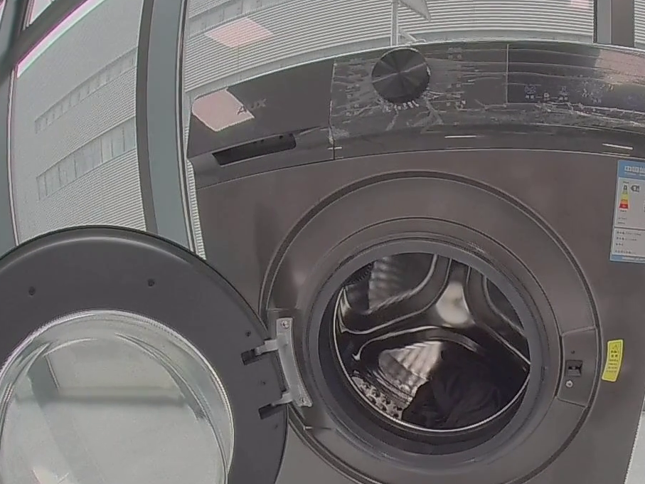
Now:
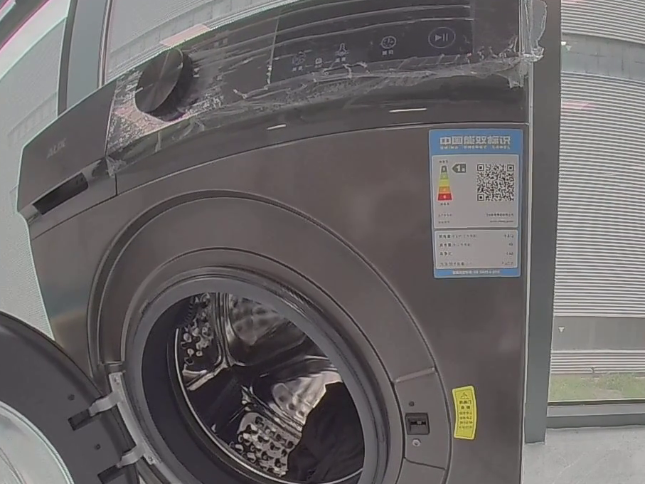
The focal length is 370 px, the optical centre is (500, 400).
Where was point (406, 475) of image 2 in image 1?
[554, 411]
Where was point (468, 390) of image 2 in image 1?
[619, 343]
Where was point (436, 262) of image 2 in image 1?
[612, 249]
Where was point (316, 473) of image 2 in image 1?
[447, 421]
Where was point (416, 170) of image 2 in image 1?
[607, 184]
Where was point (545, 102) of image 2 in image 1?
hidden
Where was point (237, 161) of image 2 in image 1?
[466, 153]
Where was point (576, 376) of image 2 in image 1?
hidden
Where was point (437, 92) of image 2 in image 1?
[626, 134]
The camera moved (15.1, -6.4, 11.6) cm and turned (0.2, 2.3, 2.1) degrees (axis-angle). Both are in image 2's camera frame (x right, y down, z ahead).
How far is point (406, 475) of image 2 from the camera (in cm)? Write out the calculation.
Match in image 1: (554, 411)
Lens distortion: small
With the camera's turn undone = (554, 411) rotated by (-0.2, -2.3, -2.1) degrees = (539, 411)
Shift in x = 539 − 406 = 133 px
Pixels from centre = 539 − 500 = 39 px
Depth = (focal length × move right − pixels from centre × move ahead) ÷ shift = (370 × 15.1 − 39 × 11.6) ÷ 133 = (5587 − 452.4) ÷ 133 = 5134.6 ÷ 133 = 38.6 cm
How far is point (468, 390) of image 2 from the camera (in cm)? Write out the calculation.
Match in image 1: (619, 343)
Lens distortion: small
With the camera's turn undone = (619, 343) rotated by (-0.2, -2.3, -2.1) degrees = (601, 341)
Shift in x = 601 − 468 = 133 px
Pixels from centre = 601 − 500 = 101 px
Depth = (focal length × move right − pixels from centre × move ahead) ÷ shift = (370 × 15.1 − 101 × 11.6) ÷ 133 = (5587 − 1171.6) ÷ 133 = 4415.4 ÷ 133 = 33.2 cm
